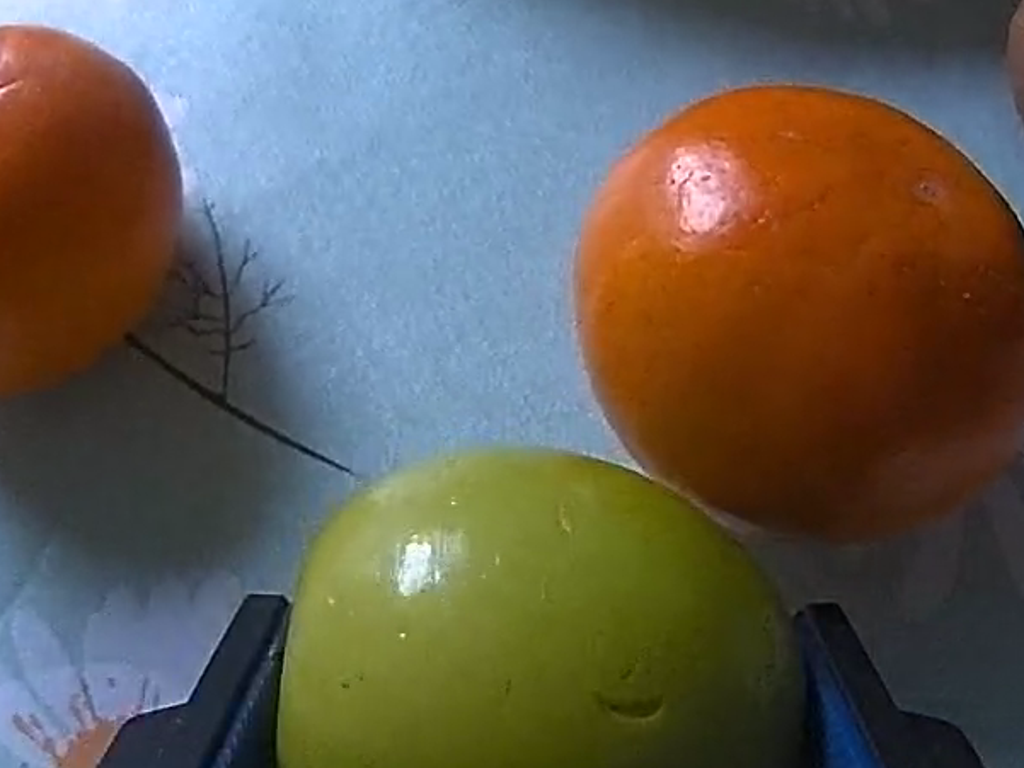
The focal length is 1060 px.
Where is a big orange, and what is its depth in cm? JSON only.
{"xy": [805, 292], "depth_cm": 10.3}
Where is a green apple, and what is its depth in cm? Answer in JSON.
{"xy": [539, 676], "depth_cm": 8.3}
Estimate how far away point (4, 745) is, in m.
0.13
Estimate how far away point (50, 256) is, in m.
0.13
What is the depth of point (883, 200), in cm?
10.7
